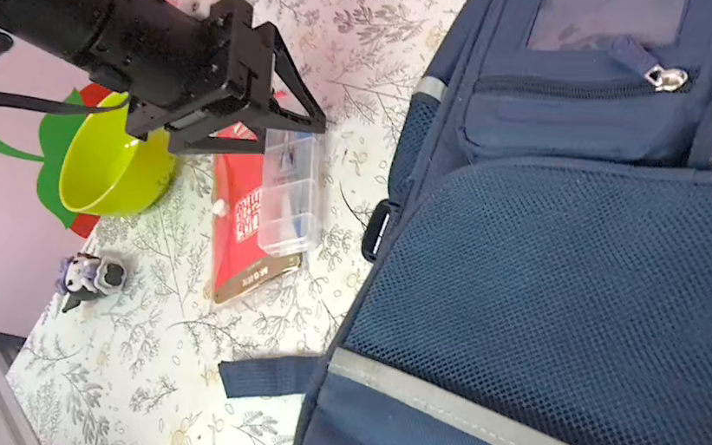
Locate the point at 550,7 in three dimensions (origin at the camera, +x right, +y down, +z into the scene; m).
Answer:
(0.102, -0.105, 0.294)

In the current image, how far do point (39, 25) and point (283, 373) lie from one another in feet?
0.728

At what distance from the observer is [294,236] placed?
0.457 m

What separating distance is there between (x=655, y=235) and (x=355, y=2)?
0.397 metres

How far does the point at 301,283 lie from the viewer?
17.21 inches

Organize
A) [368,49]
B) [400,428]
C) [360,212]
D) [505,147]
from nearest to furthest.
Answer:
[400,428] < [505,147] < [360,212] < [368,49]

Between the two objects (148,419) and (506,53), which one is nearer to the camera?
(506,53)

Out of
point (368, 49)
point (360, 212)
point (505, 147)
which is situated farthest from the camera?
point (368, 49)

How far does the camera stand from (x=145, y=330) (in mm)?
536

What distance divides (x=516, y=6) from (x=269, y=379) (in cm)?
27.0

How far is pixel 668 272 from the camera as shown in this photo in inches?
6.74

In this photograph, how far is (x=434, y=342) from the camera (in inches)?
8.51

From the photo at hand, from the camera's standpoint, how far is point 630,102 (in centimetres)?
23.1

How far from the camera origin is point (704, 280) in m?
0.162

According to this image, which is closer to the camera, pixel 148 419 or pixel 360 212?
pixel 360 212

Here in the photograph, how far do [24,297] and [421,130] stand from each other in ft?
1.769

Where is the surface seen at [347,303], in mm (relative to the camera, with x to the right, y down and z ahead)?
(-2, 51, 401)

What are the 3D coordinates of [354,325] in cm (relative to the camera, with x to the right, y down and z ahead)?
(0.2, 4.0, 24.4)

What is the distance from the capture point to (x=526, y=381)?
18.4cm

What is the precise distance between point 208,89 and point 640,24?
0.831 feet

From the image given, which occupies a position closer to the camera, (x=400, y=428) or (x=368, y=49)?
(x=400, y=428)

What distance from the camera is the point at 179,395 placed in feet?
1.571

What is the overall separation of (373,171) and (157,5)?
0.157 metres
